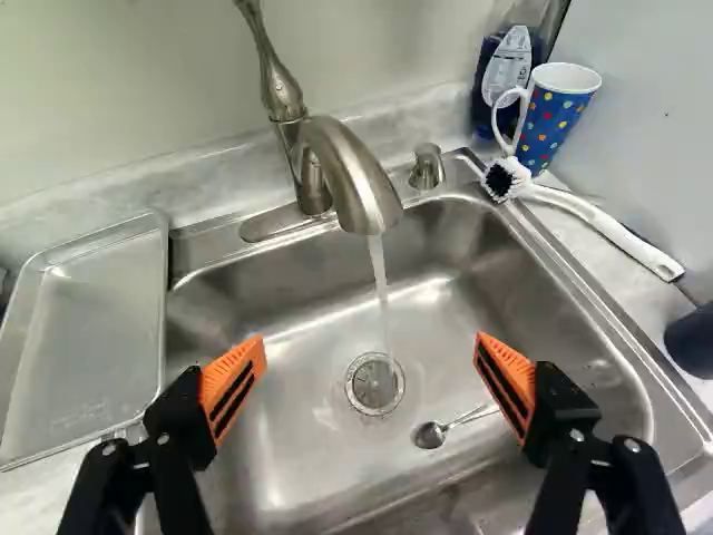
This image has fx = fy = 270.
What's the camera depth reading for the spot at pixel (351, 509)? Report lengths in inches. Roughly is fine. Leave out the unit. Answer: 16
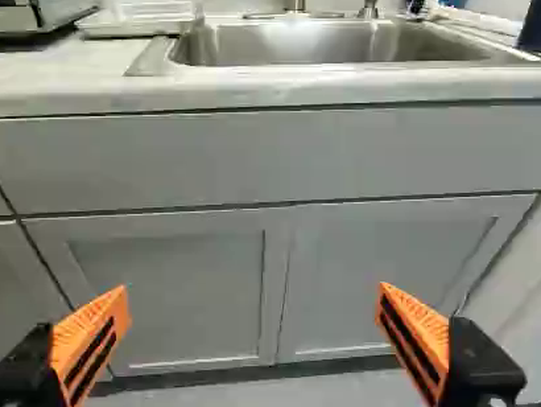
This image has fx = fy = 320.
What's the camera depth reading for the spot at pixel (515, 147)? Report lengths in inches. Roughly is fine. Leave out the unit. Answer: 21
